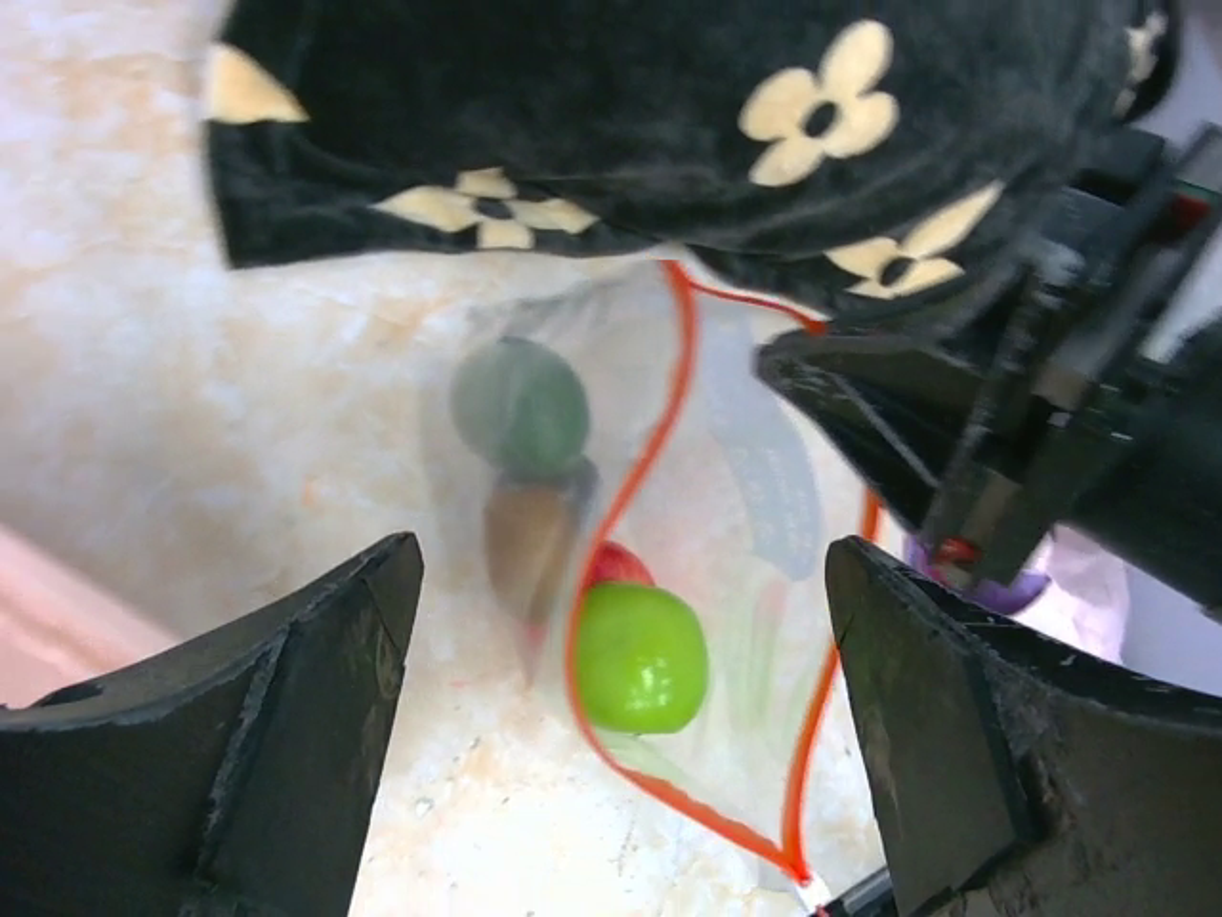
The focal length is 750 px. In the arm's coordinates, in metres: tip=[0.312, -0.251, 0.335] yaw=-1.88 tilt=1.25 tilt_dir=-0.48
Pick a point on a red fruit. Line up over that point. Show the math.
Red fruit: at (617, 564)
Spot straight below the gripper: (372, 663)
Offset right in the picture: about 0.112 m
Offset up in the picture: about 0.050 m
Picture right, in the arm's axes = (cos(yaw), sin(yaw)) = (cos(-1.88), sin(-1.88)) = (-0.304, -0.953)
Picture up, in the arm's axes = (-sin(yaw), cos(yaw)) = (0.953, -0.304)
Move = offset right * picture right + offset up * picture up = 0.112 * (-0.304, -0.953) + 0.050 * (0.953, -0.304) = (0.014, -0.122) m
Goal = tip + move = (0.312, -0.251) + (0.014, -0.122) = (0.326, -0.373) m
Distance to move = sqrt(0.014^2 + (-0.122)^2) = 0.123 m
Already lined up (within 0.02 m)? 0.123 >= 0.02, so no
